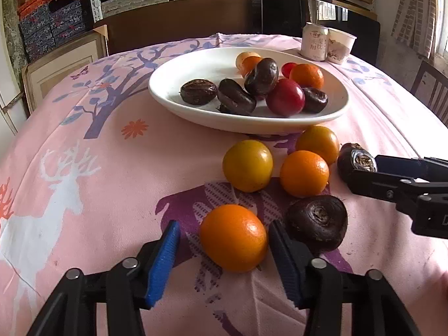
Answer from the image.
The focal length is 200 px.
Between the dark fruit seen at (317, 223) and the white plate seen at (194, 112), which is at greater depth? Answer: The white plate.
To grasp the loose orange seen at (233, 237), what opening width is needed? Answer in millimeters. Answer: About 41 mm.
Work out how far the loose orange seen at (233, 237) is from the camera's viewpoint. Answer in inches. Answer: About 4.0 in.
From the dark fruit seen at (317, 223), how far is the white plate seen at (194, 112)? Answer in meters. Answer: About 0.123 m.
